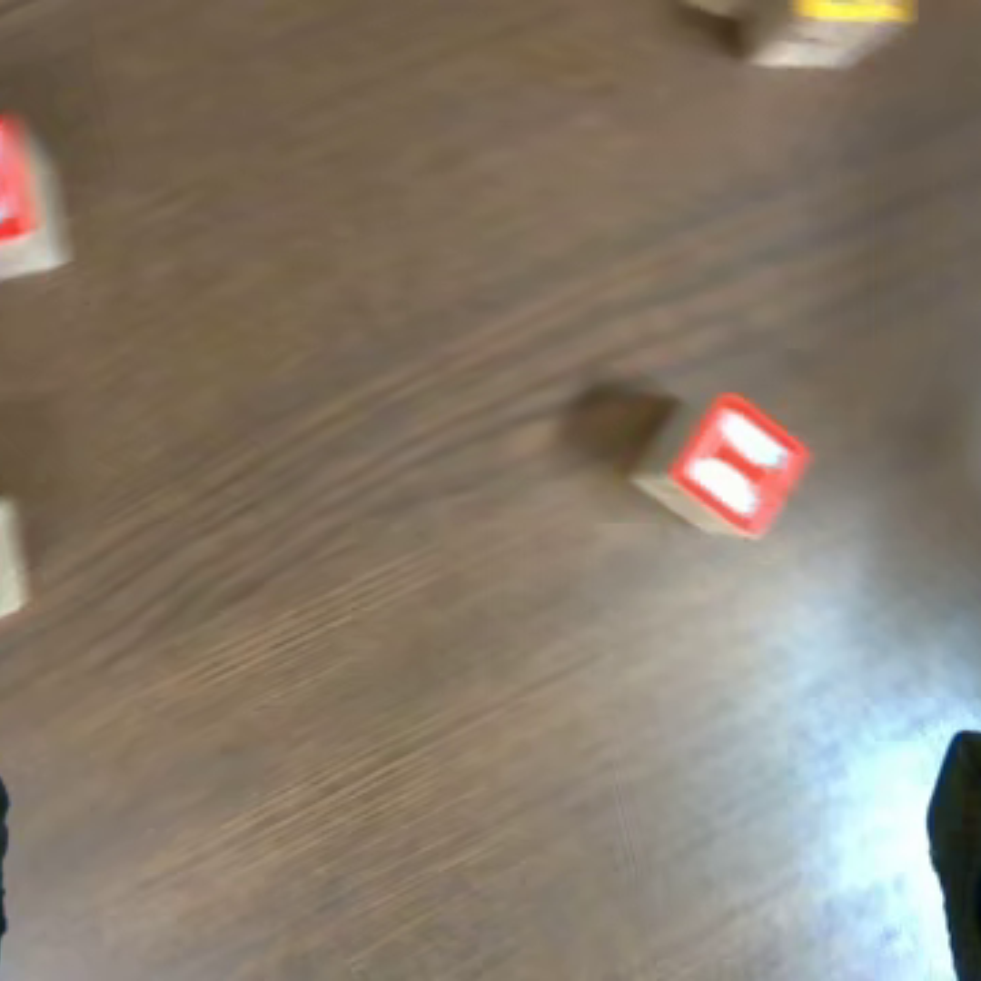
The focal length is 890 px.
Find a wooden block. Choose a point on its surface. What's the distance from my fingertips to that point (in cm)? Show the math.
Where the fingertips would meet: at (430, 805), depth ≈ 9.5 cm
Wooden block: at (720, 467), depth ≈ 24.3 cm
Ahead = object depth − fingertip depth = 24.3 − 9.5 = 14.8 cm
Right of the fingertips ≈ 7.8 cm
Down from the fingertips ≈ -4.0 cm
Straight-line distance = √(ahead² + right² + down²) = √(14.8² + 7.8² + (-4.0)²) = 17.2 cm
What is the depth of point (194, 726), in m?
0.25
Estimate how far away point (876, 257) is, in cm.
28.2
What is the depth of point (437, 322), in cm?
26.2
